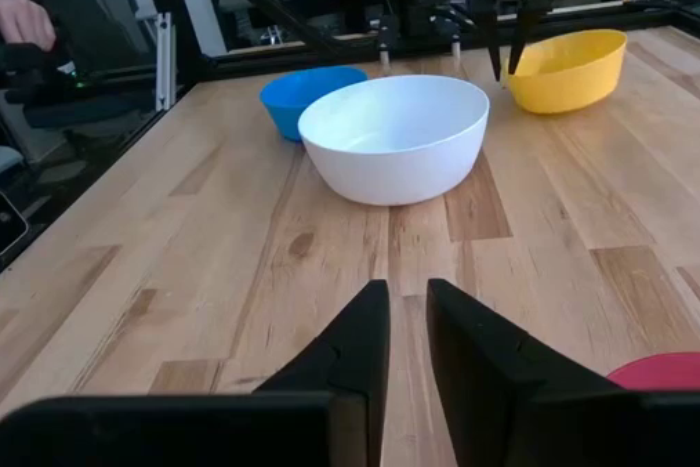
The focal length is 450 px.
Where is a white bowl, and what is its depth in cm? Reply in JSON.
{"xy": [394, 129], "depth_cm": 43.7}
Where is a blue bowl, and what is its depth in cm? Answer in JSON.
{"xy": [293, 91], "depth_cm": 50.1}
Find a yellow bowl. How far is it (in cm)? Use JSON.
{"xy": [565, 78], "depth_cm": 41.3}
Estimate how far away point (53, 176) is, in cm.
48.1
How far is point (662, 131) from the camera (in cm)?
39.8
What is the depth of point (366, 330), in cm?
7.6
